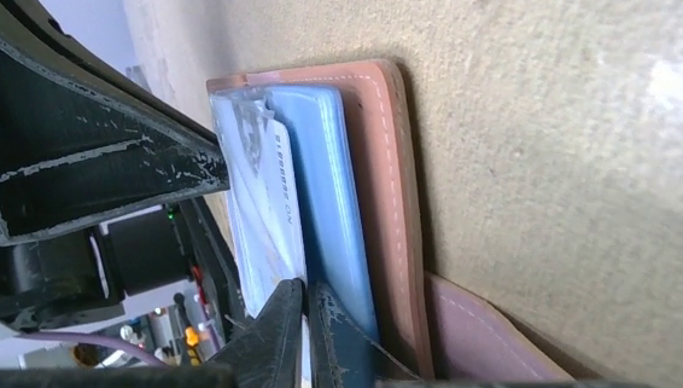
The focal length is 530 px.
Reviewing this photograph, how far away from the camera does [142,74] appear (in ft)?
1.807

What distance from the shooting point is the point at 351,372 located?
0.263 ft

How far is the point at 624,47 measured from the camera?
54mm

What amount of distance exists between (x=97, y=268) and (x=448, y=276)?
13.86 inches

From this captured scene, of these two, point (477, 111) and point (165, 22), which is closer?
point (477, 111)

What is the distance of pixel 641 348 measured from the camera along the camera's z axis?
0.062 metres

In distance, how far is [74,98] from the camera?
0.165 metres

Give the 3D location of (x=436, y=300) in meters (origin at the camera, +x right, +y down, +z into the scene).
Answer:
(0.018, 0.020, 0.099)

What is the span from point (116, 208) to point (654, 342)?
0.163m

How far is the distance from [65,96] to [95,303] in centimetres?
25.5

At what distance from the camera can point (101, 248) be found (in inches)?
15.66

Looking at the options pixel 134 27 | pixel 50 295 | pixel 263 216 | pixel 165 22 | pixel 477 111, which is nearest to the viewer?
pixel 477 111

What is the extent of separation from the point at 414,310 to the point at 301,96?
0.166ft

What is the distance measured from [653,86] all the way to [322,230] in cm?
8.0

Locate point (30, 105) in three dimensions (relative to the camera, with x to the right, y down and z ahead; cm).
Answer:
(-9.9, -2.8, 16.2)

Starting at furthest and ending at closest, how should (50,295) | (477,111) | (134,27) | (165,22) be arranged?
(134,27) → (50,295) → (165,22) → (477,111)

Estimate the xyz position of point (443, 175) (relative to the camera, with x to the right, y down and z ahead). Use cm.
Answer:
(1.7, -0.3, 8.9)

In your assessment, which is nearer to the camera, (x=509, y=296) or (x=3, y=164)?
(x=509, y=296)

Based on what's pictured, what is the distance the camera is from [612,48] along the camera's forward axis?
0.055m

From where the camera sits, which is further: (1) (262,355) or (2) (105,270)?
(2) (105,270)

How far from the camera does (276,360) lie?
8.5 centimetres

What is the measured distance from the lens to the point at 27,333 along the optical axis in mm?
365
